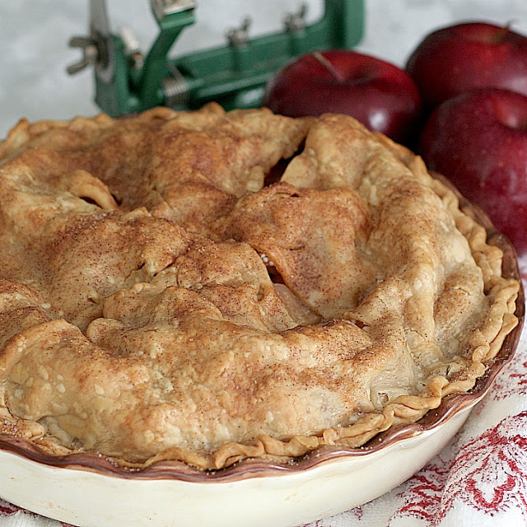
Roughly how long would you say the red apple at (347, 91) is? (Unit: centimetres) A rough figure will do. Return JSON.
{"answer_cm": 8}
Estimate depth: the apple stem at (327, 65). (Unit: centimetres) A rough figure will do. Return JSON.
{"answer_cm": 67}
